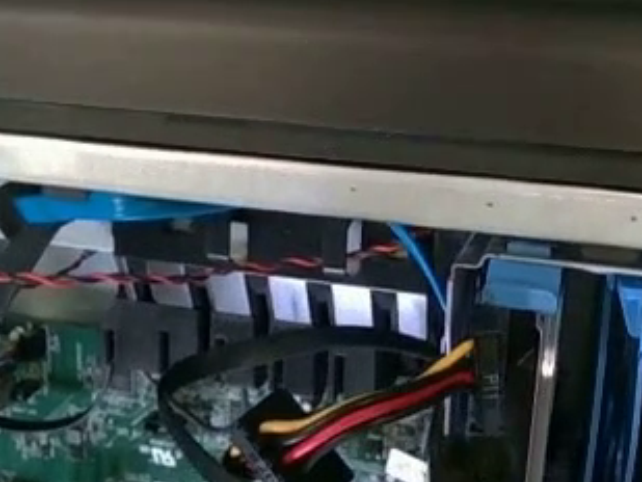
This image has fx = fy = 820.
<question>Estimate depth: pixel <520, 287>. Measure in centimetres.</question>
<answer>~17.1 centimetres</answer>
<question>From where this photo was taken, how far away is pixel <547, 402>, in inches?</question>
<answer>~7.3 inches</answer>
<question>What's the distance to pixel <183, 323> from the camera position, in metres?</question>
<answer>~0.274 metres</answer>
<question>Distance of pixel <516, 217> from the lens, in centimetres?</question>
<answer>~15.8 centimetres</answer>
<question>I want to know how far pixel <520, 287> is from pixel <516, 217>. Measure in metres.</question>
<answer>~0.020 metres</answer>
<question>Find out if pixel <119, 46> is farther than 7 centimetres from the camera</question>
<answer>yep</answer>
